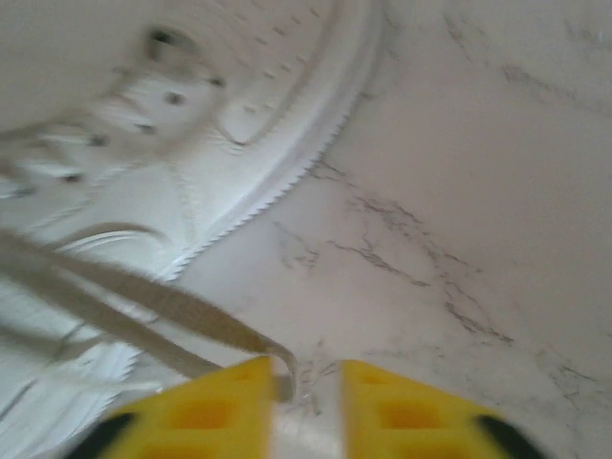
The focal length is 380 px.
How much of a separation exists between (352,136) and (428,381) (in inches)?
4.45

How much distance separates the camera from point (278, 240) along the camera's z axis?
7.06 inches

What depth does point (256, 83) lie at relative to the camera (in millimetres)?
121

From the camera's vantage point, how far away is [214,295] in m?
0.18

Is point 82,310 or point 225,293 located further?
point 225,293

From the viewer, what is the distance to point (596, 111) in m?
0.15

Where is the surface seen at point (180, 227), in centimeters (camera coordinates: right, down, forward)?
(-4.5, -0.2, 13.4)

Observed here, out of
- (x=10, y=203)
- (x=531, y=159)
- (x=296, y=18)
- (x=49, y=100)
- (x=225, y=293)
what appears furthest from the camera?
(x=49, y=100)

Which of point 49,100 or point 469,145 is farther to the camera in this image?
point 49,100

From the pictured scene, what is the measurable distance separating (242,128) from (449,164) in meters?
0.09

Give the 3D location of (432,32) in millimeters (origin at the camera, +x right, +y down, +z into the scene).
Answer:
(58, -91, 169)

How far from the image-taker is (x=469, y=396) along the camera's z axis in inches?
6.09

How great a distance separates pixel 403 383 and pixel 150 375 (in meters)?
0.15

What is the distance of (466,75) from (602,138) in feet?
0.20

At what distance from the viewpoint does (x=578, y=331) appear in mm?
147

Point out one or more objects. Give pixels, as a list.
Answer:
- flat lace strand [174,304]

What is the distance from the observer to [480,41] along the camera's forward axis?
164 millimetres

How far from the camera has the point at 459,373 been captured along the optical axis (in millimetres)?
156
